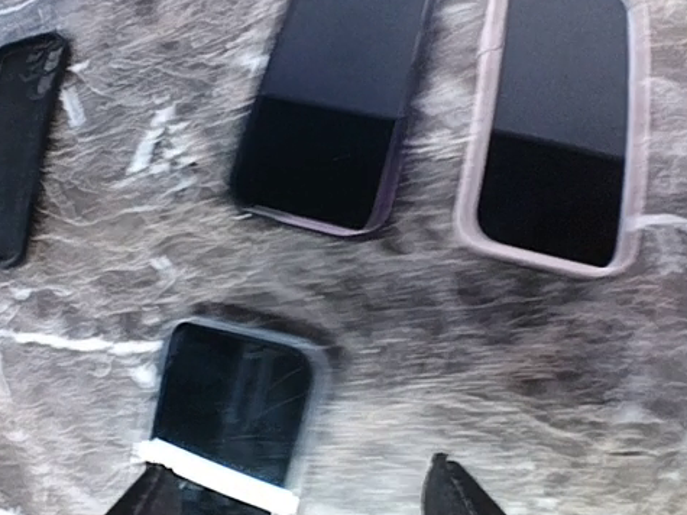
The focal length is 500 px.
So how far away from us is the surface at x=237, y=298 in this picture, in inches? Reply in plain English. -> The surface at x=237, y=298 appears at a camera distance of 8.6 in.
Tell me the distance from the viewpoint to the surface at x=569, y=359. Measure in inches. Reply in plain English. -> From the lens, the surface at x=569, y=359 is about 7.7 in away.
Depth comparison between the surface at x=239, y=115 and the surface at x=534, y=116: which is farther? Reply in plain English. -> Comparing the surface at x=534, y=116 and the surface at x=239, y=115, the more distant object is the surface at x=239, y=115.
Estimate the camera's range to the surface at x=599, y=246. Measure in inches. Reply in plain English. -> Along the camera's viewing axis, the surface at x=599, y=246 is 7.4 in out.
